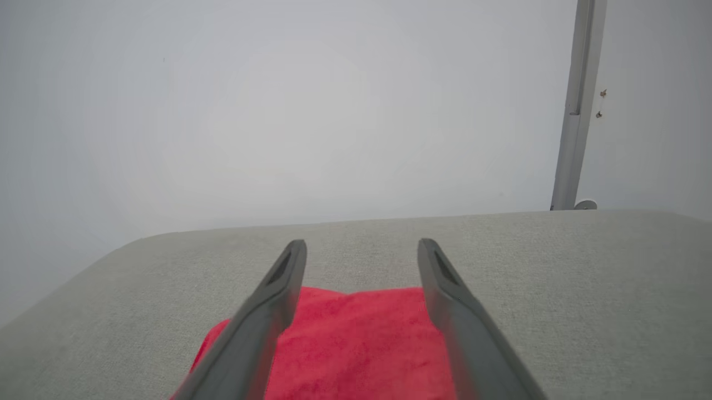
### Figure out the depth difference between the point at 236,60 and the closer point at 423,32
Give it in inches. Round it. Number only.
3

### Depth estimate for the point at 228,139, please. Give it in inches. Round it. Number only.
26

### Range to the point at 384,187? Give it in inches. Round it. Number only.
26

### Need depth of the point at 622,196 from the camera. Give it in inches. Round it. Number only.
24

